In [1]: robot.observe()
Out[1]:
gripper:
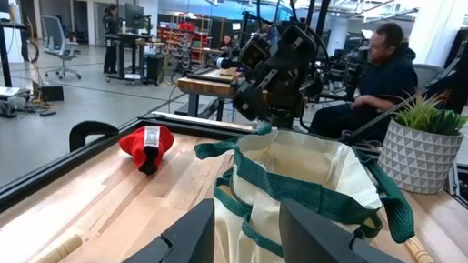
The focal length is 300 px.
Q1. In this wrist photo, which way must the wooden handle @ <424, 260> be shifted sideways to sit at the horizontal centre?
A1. left

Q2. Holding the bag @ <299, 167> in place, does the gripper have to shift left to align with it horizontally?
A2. nope

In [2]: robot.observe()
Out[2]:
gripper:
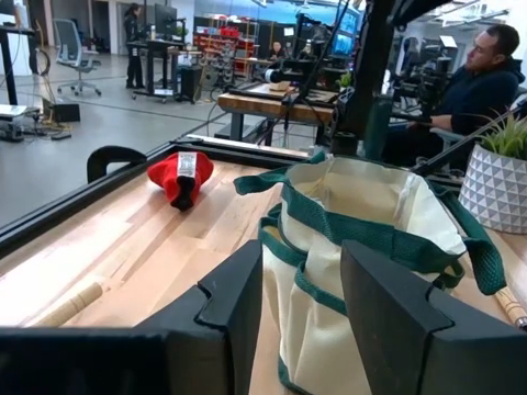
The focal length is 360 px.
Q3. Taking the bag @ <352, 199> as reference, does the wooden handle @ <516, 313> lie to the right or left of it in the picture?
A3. right

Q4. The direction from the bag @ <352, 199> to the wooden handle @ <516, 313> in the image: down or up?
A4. down

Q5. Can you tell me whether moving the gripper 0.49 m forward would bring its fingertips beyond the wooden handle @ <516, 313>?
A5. yep

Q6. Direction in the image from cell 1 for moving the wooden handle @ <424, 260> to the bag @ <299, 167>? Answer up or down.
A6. up

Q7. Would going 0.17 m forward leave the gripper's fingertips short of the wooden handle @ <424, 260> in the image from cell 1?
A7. yep

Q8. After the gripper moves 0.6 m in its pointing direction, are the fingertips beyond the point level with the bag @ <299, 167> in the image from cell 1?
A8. yep

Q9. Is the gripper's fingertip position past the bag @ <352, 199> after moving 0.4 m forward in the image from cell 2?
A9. yep

